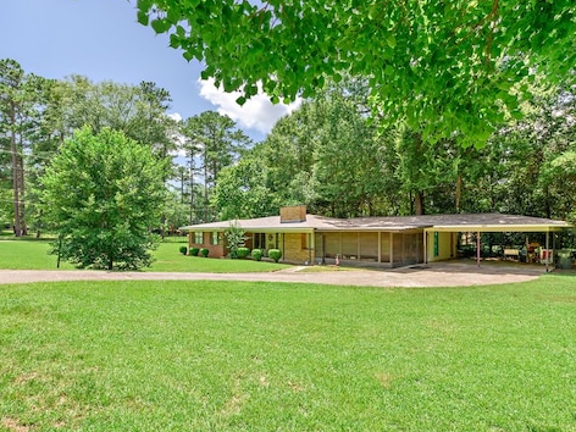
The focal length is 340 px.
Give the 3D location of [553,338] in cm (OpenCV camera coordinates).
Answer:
(460, 213, 571)

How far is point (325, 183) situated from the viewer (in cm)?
2871

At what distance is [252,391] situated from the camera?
375 centimetres

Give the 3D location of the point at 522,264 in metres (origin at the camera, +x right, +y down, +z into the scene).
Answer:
(13.33, 2.76, 18.87)

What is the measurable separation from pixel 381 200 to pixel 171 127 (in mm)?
27716

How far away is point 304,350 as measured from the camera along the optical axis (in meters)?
5.03

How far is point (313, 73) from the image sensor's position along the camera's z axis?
3178mm

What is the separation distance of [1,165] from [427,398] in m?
50.9

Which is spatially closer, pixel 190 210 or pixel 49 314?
pixel 49 314

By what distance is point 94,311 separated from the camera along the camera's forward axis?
258 inches

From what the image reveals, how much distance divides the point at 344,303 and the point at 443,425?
5317 millimetres

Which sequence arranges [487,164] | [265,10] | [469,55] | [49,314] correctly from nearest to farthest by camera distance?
[265,10], [469,55], [49,314], [487,164]

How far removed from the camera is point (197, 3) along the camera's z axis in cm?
239

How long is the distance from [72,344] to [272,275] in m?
9.96

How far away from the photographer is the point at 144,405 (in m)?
3.38

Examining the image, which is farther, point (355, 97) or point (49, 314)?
point (355, 97)

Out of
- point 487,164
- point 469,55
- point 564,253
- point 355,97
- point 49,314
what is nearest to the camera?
point 469,55

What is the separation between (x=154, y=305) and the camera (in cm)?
746

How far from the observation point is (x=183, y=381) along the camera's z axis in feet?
12.9

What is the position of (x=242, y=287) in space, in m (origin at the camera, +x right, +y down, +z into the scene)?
(-1.42, 2.24, 10.42)

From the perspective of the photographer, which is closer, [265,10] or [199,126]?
[265,10]

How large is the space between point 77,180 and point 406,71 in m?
15.6

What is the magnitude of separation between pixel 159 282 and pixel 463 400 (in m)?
9.03
